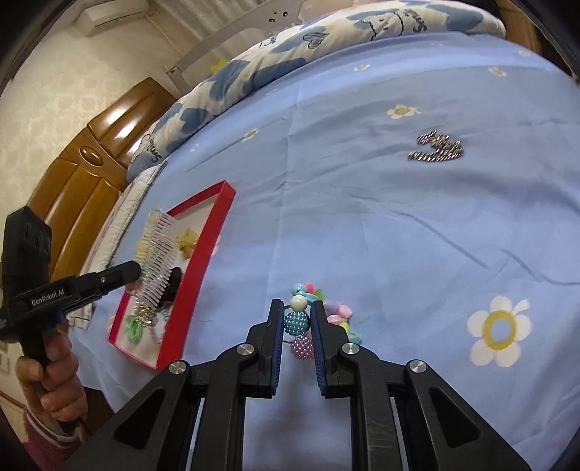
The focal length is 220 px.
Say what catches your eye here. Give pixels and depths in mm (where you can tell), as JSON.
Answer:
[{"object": "tray", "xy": [206, 238], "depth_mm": 271}, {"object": "colourful bead bracelet", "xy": [300, 322]}, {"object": "comb", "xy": [156, 264], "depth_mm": 168}]

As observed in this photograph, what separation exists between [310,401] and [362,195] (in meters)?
0.183

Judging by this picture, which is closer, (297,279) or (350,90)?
(297,279)

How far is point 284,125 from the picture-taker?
0.383 meters

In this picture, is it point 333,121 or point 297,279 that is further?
point 333,121

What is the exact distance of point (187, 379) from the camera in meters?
0.060

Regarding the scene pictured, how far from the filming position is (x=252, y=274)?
0.721 ft

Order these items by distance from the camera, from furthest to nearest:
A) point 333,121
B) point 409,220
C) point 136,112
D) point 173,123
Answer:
point 136,112 > point 173,123 > point 333,121 > point 409,220

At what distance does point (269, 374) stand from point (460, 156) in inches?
9.68

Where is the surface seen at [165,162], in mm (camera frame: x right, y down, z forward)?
(-567, -378, 807)

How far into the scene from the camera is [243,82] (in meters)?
0.669

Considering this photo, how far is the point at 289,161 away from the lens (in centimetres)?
30.3

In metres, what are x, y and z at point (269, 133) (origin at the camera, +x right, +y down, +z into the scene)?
(-0.050, -0.228, 0.398)

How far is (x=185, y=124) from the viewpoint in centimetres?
77.0

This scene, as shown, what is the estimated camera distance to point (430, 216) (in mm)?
156

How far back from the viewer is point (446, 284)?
0.403ft

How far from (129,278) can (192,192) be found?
0.327 m

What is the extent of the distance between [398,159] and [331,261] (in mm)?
135
